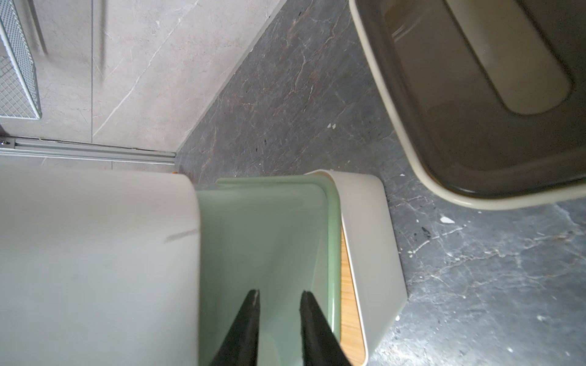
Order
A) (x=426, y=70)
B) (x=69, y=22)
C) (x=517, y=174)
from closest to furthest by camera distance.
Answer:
(x=517, y=174), (x=426, y=70), (x=69, y=22)

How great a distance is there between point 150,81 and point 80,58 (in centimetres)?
11.1

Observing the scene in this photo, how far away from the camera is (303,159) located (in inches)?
11.46

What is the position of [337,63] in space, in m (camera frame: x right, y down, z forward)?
(0.067, -0.137, 0.251)

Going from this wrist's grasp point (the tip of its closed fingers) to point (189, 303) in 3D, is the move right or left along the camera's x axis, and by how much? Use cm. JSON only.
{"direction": "left", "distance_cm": 3.7}

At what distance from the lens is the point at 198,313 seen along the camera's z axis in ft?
0.275

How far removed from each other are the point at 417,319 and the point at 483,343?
0.144 feet

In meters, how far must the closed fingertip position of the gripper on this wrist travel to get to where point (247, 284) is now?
0.020

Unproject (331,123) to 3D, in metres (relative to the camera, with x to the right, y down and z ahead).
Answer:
(0.061, -0.071, 0.258)

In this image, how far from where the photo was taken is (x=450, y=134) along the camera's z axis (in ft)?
0.394

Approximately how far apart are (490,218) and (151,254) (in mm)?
221

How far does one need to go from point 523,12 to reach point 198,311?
20.1 centimetres

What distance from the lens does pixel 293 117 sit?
1.002 ft

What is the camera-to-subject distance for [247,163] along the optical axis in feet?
1.298

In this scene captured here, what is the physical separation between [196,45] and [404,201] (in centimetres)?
43.7

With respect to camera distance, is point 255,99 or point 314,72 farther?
point 255,99

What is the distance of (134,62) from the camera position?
40.5cm

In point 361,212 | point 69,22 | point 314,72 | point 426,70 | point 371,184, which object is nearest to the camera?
point 426,70

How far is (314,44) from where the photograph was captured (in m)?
0.277

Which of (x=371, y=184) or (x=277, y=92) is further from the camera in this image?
(x=277, y=92)

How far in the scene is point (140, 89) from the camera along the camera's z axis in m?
0.470

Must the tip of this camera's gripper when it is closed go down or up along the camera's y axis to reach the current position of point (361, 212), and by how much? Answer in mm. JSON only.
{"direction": "up", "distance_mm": 29}

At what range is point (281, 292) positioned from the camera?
11.7 centimetres

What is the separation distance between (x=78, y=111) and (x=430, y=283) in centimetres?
74.1

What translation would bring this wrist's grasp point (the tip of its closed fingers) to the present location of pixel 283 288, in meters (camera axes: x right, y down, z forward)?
(0.000, 0.006, 0.023)

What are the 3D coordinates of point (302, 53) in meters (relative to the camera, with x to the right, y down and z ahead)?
(0.028, -0.172, 0.293)

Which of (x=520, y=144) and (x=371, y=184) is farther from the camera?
(x=371, y=184)
